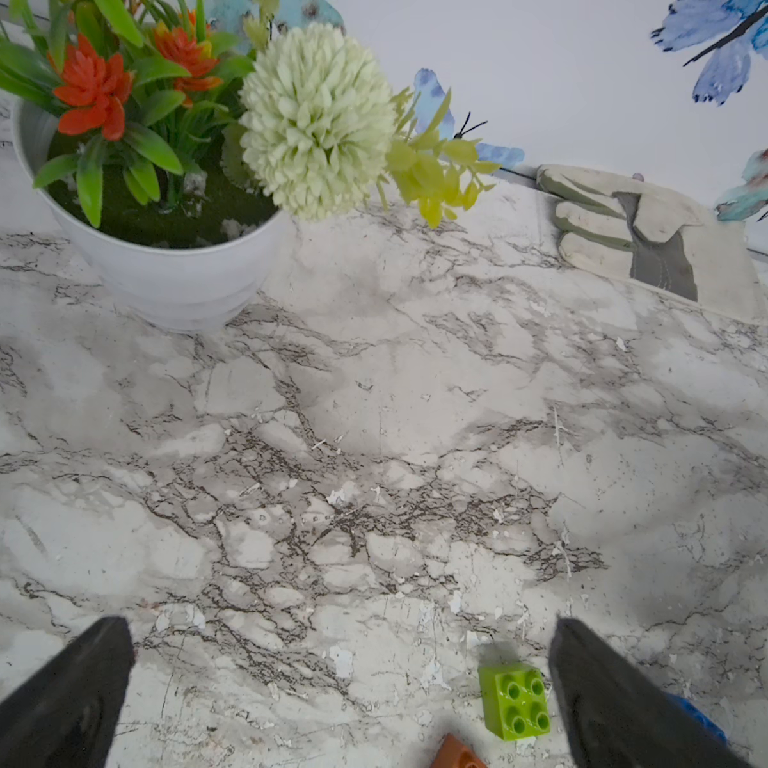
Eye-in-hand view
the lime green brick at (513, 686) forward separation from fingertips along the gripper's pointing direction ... 4 in
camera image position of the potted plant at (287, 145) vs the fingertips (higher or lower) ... higher
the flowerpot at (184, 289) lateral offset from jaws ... left 3 in
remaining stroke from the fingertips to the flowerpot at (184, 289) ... 6 in
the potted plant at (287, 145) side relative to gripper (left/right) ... left
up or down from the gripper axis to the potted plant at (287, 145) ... up
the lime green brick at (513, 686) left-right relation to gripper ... right
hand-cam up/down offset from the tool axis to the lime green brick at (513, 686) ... down 7 in
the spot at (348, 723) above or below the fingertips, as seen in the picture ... below
